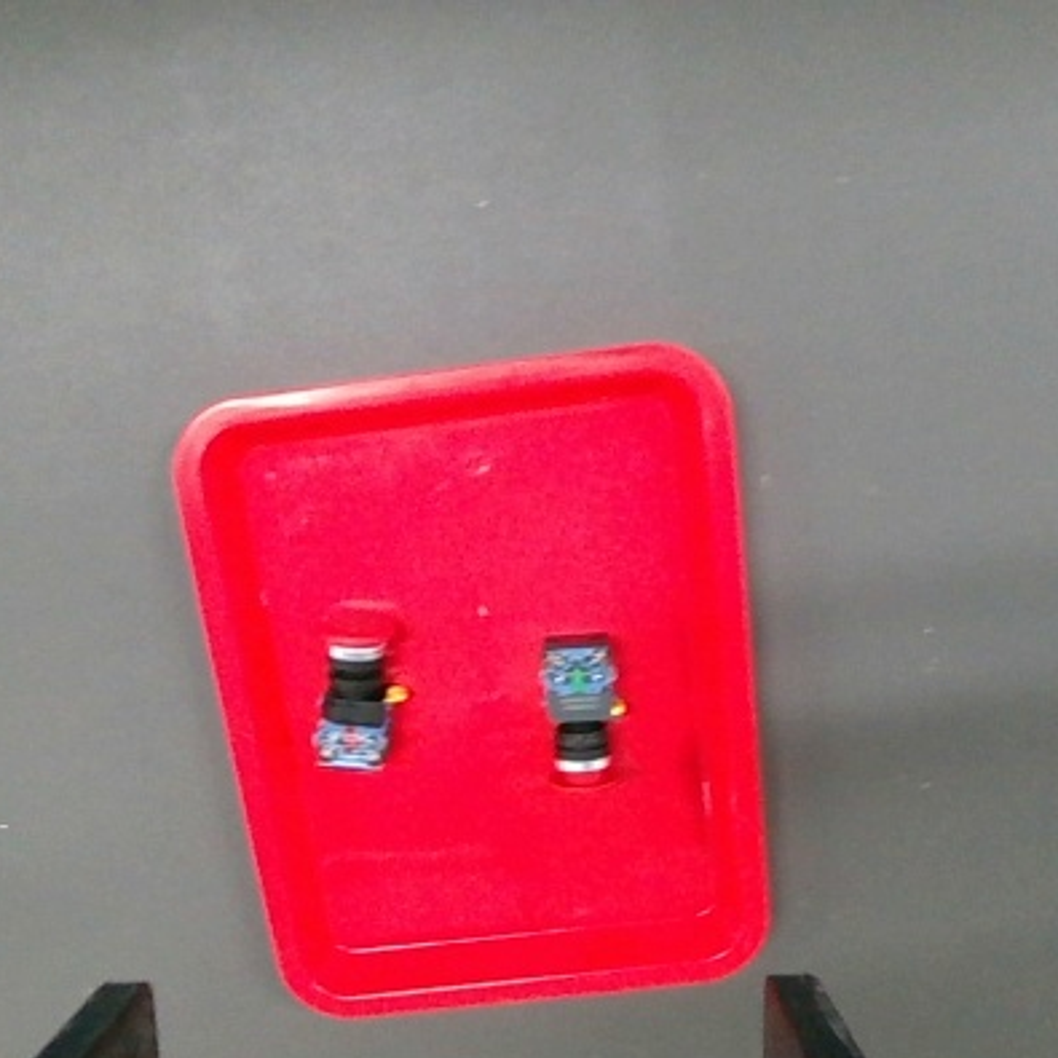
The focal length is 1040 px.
For a two-finger grasp, how wide is the red tray seen at (x=507, y=507) in centimetres? 26.7 cm.
